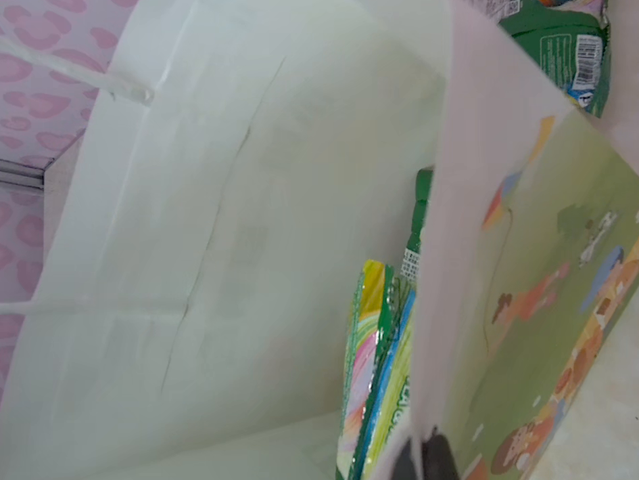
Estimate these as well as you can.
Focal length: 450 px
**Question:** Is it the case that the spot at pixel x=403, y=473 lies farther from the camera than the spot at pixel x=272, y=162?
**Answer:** Nope.

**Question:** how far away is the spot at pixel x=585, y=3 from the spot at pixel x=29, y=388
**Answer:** 36 centimetres.

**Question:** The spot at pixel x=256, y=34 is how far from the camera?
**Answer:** 16 centimetres.

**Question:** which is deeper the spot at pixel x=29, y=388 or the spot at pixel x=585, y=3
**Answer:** The spot at pixel x=585, y=3.

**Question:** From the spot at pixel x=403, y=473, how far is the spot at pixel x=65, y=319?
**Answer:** 15 centimetres.

